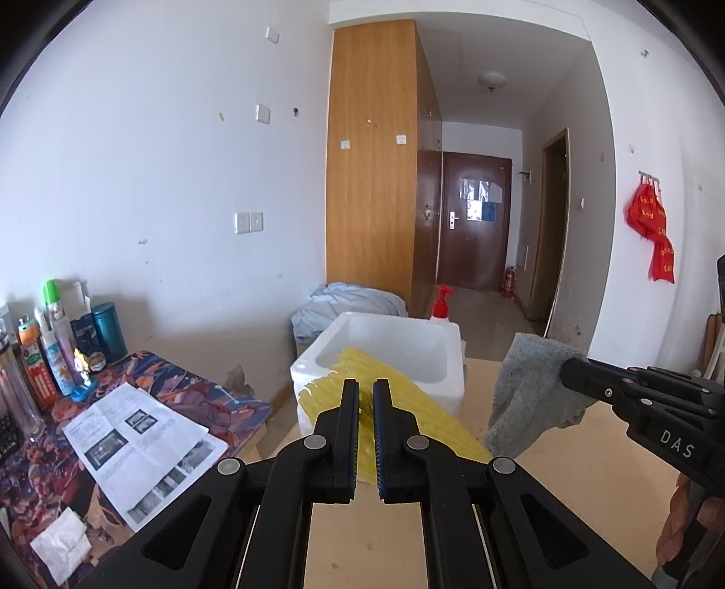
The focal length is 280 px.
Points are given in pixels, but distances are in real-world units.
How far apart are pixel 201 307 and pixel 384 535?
37.76 inches

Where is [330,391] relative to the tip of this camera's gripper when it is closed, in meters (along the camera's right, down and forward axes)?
(-0.018, 0.006, 0.015)

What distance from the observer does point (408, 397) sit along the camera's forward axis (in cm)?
14.7

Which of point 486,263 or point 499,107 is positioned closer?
point 499,107

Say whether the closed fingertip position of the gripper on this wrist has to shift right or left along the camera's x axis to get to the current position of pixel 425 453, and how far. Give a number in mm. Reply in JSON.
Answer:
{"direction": "right", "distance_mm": 18}

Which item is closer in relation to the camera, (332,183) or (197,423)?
(197,423)

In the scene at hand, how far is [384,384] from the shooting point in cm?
11.7

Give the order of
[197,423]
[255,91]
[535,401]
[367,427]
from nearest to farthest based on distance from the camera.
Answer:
[367,427] < [535,401] < [197,423] < [255,91]

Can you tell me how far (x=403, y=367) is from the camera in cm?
41.5

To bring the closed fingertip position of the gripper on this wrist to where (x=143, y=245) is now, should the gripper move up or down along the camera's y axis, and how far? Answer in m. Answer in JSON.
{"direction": "up", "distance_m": 0.247}

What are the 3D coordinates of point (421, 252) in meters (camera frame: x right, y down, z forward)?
(0.431, -0.476, 2.029)

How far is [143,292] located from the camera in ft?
2.154

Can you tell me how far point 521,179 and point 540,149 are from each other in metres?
0.929

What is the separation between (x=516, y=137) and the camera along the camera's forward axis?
2.983 metres

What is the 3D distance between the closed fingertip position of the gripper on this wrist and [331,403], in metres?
0.022

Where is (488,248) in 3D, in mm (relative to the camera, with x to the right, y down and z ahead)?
(1806, -970, 3702)

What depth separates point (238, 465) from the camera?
6.6 cm

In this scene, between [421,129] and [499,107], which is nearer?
[421,129]

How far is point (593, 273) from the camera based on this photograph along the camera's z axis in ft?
4.503

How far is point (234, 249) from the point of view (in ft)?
3.416

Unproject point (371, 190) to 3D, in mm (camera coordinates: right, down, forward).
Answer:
(48, -776, 1604)

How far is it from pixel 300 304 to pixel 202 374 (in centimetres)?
78.6

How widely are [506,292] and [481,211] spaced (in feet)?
4.005

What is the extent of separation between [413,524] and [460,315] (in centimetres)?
291.3

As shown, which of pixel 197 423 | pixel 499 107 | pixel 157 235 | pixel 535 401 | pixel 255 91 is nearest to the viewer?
pixel 535 401

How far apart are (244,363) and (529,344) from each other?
49.12 inches

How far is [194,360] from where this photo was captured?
2.935 ft
